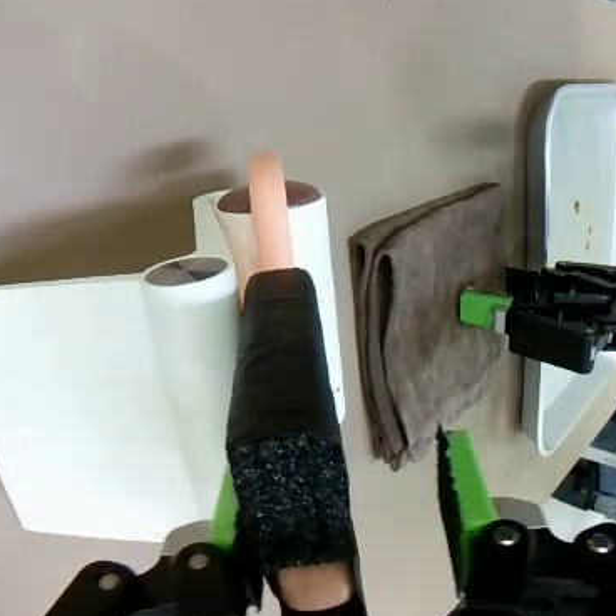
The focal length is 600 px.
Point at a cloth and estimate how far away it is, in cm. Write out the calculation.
Location: (427, 364)
Endpoints: (426, 203), (426, 451)
Size in the image = 451 − 203 = 248 px
Real size ≈ 17.3 cm
Depth = focal length × real size ÷ size in the image = 600 × 17.3 ÷ 248 = 41.9 cm
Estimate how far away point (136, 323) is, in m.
0.17
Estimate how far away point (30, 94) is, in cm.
18.3
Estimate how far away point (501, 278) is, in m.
0.47
